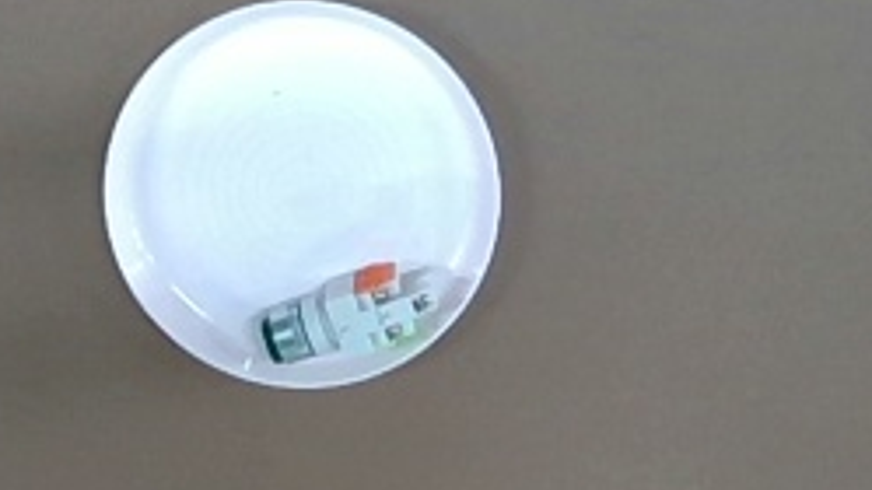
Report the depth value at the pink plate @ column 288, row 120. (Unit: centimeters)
The pink plate @ column 288, row 120 sits about 63.9 cm away.
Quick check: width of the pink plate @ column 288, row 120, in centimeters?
Best guess: 18.6 cm.
